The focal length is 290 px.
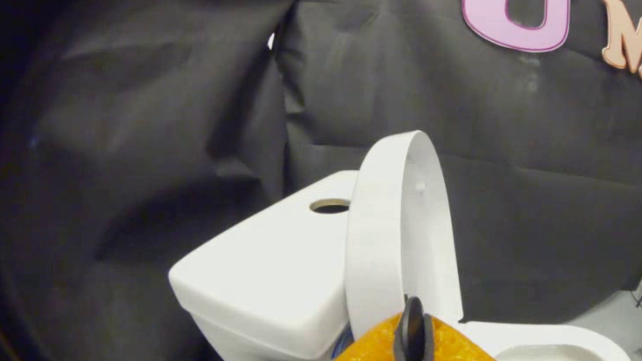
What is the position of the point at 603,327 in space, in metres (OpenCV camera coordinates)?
(1.009, 0.649, 0.532)

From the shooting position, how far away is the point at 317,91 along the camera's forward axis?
569 millimetres

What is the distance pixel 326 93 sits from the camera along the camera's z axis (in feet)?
1.87

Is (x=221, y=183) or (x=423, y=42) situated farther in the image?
(x=423, y=42)

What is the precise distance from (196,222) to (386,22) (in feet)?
1.81

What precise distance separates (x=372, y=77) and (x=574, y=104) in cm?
47.6

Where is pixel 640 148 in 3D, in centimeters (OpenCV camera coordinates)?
(83.6, -14.4, 40.4)

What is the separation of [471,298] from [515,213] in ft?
1.02

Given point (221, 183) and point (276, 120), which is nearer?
point (221, 183)

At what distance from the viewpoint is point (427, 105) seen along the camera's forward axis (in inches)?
21.61

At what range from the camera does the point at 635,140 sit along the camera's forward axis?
406 millimetres

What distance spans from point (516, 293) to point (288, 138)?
76.6cm

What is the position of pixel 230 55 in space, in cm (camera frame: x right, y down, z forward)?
(-14.9, -20.4, 36.7)

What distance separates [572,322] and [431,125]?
1017 millimetres

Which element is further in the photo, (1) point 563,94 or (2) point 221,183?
(1) point 563,94

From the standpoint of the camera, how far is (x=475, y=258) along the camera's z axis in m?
0.61

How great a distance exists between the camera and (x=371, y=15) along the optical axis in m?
0.52

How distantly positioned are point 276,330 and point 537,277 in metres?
0.79

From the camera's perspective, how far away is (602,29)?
0.34 meters

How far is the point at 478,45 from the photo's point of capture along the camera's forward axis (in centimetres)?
48.4

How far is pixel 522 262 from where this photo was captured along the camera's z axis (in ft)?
1.91
